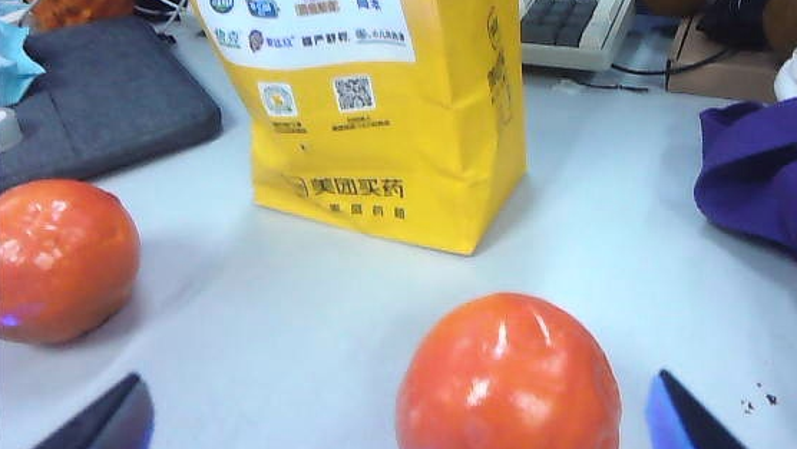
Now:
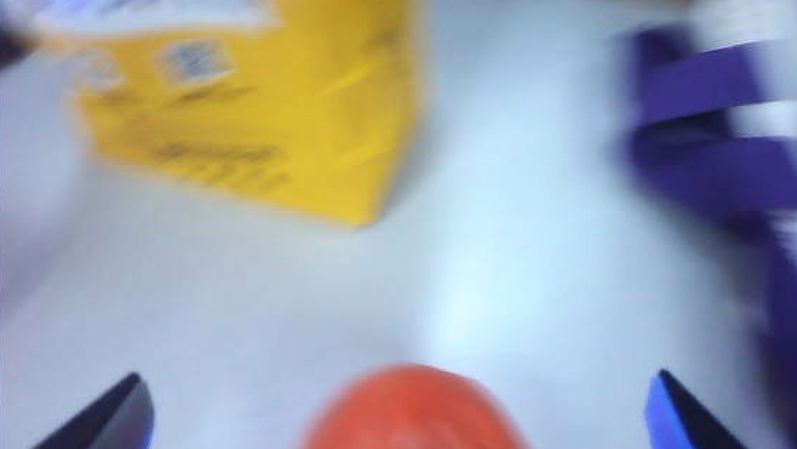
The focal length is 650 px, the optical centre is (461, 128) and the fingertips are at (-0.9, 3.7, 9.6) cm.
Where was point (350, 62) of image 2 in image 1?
[466, 88]
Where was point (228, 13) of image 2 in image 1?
[378, 51]
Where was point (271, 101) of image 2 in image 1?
[401, 132]
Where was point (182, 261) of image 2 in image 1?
[316, 279]
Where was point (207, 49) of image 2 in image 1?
[359, 85]
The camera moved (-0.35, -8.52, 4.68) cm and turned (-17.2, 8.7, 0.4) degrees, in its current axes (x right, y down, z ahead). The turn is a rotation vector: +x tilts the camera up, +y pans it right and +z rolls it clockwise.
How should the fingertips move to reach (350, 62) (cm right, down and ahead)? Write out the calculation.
In image 1: (466, 88)
Lens distortion: small
Corrected for the turn = (466, 88) rotated by (17.2, -8.7, -0.4) degrees = (362, -120)
Disparity in y = -120 - 62 = -182 px
Pixels from centre = -120 - 128 = -248 px
Depth = (focal length * move down - pixels from centre * move ahead) / disparity = (650 * (-8.52) - (-248) * 4.68) / (-182) = (-5538 - (-1160.64)) / (-182) = -4377.36 / (-182) = 24.1 cm
Right of the camera = (x - centre x) * depth / focal length = (350 - 461) * 24.1 / 650 = -4.1 cm
Down from the camera = (y - centre y) * depth / focal length = (62 - 128) * 24.1 / 650 = -2.4 cm
Offset = (right, down, depth) - fingertips = (-4.1, -2.4, 24.1) - (-0.9, 3.7, 9.6) = (-3.2, -6.1, 14.5) cm
Between the fingers? no
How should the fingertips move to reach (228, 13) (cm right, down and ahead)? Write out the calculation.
In image 1: (378, 51)
Lens distortion: small
Corrected for the turn = (378, 51) rotated by (17.2, -8.7, -0.4) degrees = (261, -167)
Disparity in y = -167 - 13 = -180 px
Pixels from centre = -167 - 128 = -295 px
Depth = (focal length * move down - pixels from centre * move ahead) / disparity = (650 * (-8.52) - (-295) * 4.68) / (-180) = (-5538 - (-1380.6)) / (-180) = -4157.4 / (-180) = 23.1 cm
Right of the camera = (x - centre x) * depth / focal length = (228 - 461) * 23.1 / 650 = -8.3 cm
Down from the camera = (y - centre y) * depth / focal length = (13 - 128) * 23.1 / 650 = -4.1 cm
Offset = (right, down, depth) - fingertips = (-8.3, -4.1, 23.1) - (-0.9, 3.7, 9.6) = (-7.4, -7.8, 13.5) cm
Between the fingers? no
